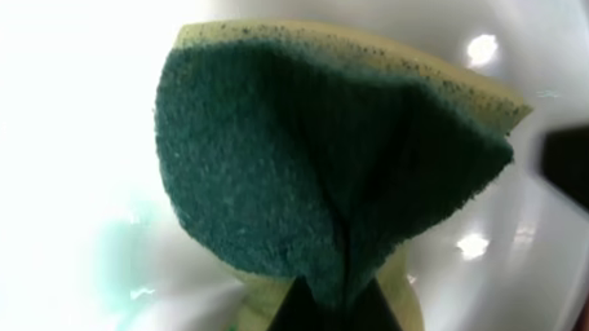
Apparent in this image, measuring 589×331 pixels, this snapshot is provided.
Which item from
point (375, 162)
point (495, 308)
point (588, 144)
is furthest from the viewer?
point (495, 308)

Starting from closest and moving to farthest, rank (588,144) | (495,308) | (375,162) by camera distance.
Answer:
(375,162), (588,144), (495,308)

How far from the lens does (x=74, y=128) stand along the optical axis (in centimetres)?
9.4

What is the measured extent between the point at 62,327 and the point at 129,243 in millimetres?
24

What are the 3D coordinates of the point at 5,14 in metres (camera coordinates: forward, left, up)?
(0.086, 0.056, 0.030)

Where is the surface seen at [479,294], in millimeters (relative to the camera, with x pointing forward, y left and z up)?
(141, -64, -45)

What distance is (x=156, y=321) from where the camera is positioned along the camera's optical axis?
10.9 centimetres

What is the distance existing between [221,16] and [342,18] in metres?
0.030

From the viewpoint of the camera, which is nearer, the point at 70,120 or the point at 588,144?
the point at 70,120

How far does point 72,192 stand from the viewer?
3.82 inches

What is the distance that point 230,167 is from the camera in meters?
0.085

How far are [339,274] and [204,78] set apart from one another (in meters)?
0.046

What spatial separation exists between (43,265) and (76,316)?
0.014 m

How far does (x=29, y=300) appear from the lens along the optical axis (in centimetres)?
10.0

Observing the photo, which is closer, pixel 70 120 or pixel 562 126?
pixel 70 120

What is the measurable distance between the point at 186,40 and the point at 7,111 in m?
0.039

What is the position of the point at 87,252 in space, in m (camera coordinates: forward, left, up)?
(0.100, 0.046, -0.019)

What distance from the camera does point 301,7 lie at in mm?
100

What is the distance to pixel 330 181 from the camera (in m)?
0.079

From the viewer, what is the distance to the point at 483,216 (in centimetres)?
13.4

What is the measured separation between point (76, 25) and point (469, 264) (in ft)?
0.422

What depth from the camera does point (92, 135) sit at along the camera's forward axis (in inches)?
3.75

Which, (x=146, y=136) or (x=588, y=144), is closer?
(x=146, y=136)
